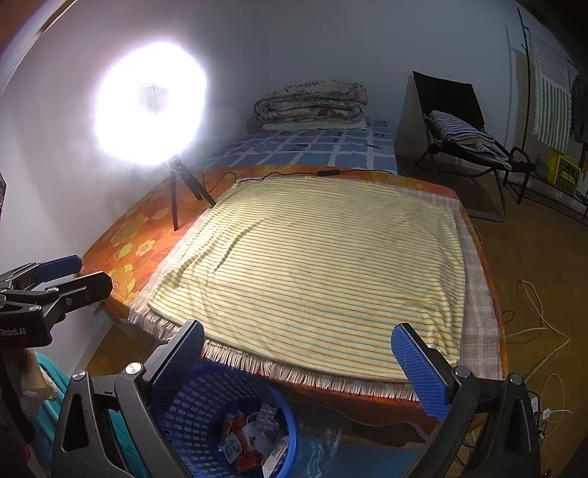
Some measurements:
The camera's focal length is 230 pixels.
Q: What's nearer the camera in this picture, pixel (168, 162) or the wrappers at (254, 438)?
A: The wrappers at (254, 438).
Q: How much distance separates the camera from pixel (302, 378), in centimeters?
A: About 25.3 cm.
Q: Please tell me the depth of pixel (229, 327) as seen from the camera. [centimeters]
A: About 31.1 cm.
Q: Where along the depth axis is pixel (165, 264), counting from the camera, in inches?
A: About 16.9 in.
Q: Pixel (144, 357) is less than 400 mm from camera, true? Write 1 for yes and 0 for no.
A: 0
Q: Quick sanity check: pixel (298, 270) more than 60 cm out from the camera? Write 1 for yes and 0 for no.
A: 0
